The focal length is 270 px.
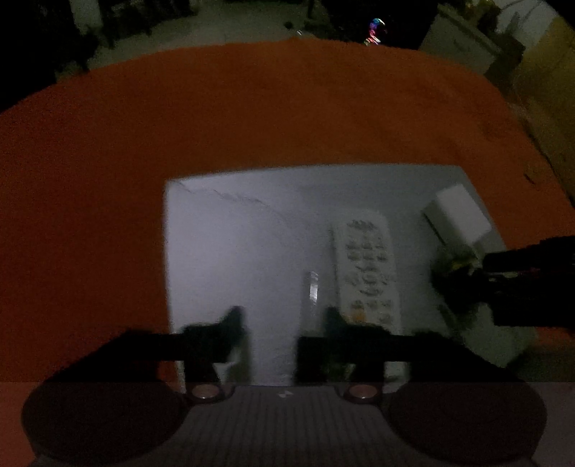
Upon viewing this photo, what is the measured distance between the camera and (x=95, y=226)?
0.757 feet

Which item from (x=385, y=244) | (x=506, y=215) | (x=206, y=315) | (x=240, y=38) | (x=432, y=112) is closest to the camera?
(x=206, y=315)

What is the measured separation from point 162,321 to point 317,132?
0.937 feet

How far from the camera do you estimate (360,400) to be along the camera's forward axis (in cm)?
5.5

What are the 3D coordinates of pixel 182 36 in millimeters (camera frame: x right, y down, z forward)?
(-725, -1494, 1318)

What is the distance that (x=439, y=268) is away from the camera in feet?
0.73

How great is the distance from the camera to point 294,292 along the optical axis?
0.20 m

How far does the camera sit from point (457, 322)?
0.21 meters

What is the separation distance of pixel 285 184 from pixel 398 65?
48.3 cm

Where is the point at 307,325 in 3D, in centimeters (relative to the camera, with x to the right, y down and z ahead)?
(1.6, 5.6, 19.4)

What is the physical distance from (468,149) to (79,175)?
1.973ft

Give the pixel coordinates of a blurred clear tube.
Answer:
(313, 291)

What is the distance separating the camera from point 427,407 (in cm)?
4.9

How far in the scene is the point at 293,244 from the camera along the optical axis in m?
0.22

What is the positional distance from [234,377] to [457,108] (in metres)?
0.62

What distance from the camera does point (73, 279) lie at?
0.20 meters

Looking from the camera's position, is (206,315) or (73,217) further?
(73,217)

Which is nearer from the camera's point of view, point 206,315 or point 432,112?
point 206,315
